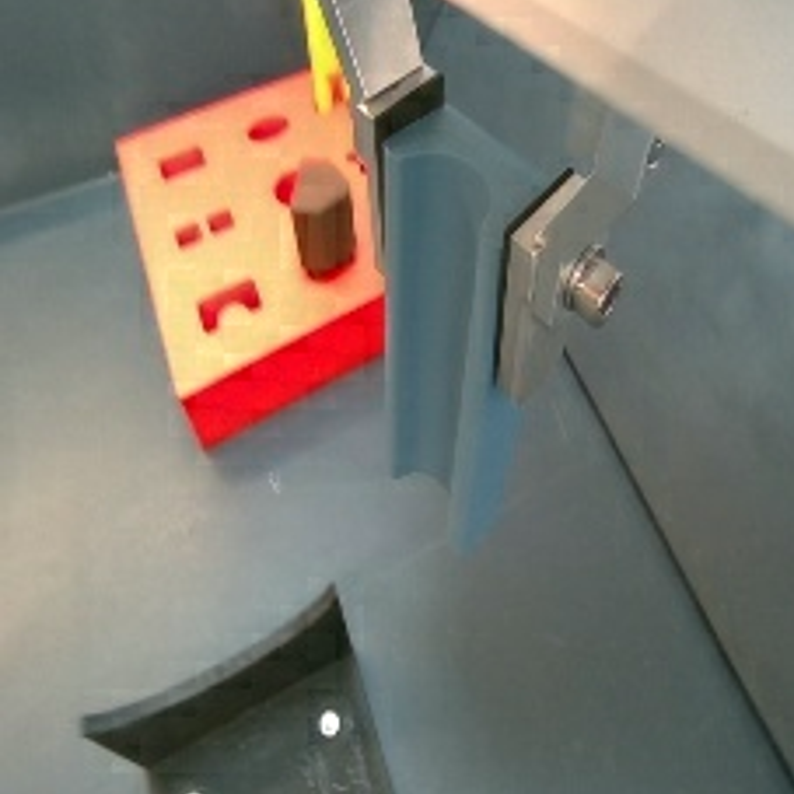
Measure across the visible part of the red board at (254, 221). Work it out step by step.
Actual span ≈ 23.3 cm
Edges: (224, 100), (297, 395)
Span in the image = √((297 - 224)² + (395 - 100)²) = 304 px
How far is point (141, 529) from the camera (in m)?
0.360
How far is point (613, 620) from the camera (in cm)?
34.0
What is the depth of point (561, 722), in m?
0.314
